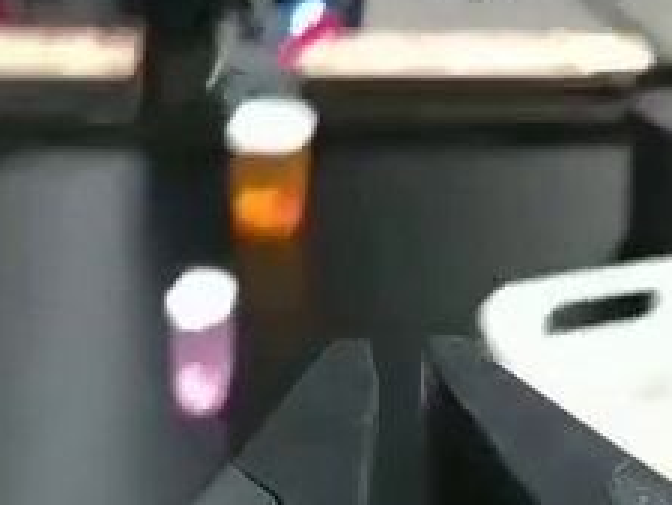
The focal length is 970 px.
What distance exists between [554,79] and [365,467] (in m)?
0.703

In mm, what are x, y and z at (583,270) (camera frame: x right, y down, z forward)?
(142, 10, 560)

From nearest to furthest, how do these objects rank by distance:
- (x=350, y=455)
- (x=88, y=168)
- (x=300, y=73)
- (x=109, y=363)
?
(x=350, y=455) → (x=109, y=363) → (x=88, y=168) → (x=300, y=73)

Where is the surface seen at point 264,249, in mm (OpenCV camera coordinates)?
(-42, -2, 560)

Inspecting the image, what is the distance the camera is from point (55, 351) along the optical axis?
0.475 m

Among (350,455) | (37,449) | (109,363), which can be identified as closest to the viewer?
(350,455)

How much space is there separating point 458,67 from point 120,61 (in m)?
0.260

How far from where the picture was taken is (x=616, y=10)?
3.186m

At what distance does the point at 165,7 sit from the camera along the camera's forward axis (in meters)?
0.608

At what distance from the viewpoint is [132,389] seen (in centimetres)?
45.6

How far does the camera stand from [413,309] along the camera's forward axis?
521 mm

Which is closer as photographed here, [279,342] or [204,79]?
[279,342]

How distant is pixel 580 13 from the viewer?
3108mm

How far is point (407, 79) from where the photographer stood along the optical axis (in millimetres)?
723

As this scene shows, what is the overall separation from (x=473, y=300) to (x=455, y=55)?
1.021ft

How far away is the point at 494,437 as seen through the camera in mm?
79

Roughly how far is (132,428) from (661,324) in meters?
0.243

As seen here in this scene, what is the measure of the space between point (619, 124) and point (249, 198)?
30.7cm

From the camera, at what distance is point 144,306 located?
508 mm

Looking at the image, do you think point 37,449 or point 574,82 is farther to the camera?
point 574,82

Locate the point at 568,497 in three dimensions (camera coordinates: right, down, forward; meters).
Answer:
(0.017, 0.017, 0.069)

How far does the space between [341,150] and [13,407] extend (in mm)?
304

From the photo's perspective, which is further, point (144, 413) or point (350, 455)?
point (144, 413)
